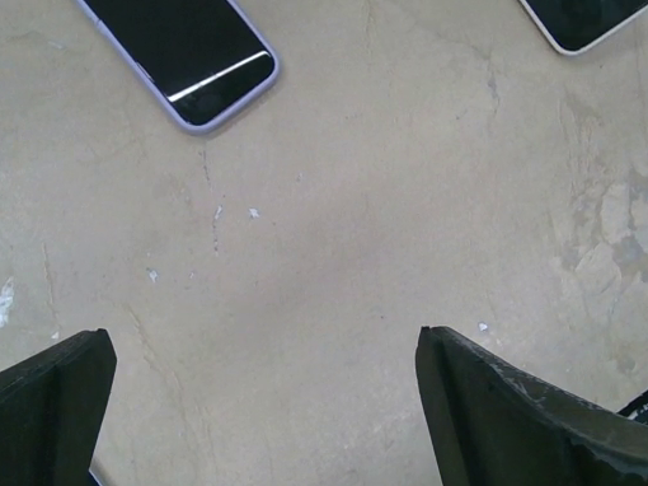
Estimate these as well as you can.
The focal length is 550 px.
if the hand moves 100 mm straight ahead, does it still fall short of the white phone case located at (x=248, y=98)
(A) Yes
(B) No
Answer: A
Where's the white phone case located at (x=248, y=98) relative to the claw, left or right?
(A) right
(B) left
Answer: B
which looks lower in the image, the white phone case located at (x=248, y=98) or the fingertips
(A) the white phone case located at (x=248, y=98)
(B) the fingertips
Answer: B
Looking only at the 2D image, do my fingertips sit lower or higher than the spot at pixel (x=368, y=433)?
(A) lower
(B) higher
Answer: B
